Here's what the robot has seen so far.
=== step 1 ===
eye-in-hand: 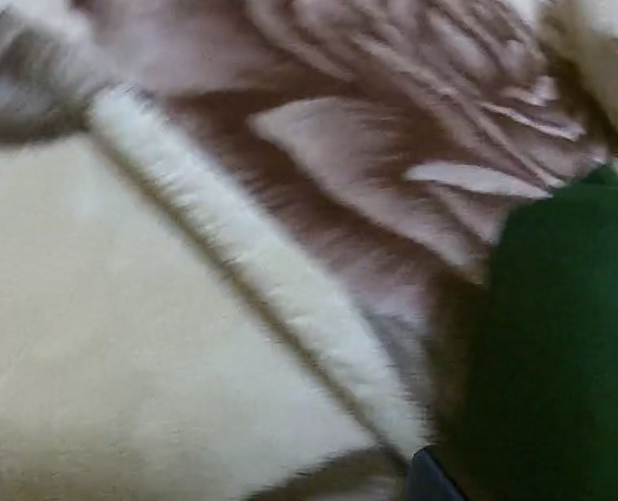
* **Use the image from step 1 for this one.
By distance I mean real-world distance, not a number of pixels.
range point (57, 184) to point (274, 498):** 0.166m
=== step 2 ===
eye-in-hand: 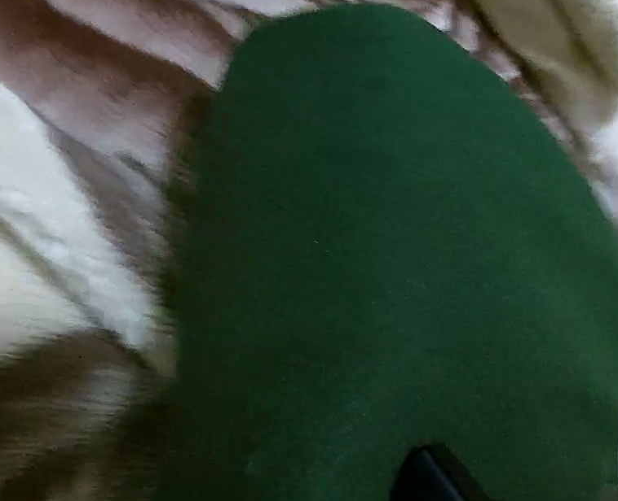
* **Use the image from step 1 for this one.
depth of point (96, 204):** 0.209m
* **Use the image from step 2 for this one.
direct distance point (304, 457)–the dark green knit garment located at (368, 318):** 0.035m
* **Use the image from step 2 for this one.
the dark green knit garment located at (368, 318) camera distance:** 0.117m
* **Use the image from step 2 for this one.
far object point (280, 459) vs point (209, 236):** point (209, 236)
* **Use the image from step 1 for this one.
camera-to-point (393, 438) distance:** 0.191m
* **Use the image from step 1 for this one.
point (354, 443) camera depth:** 0.196m
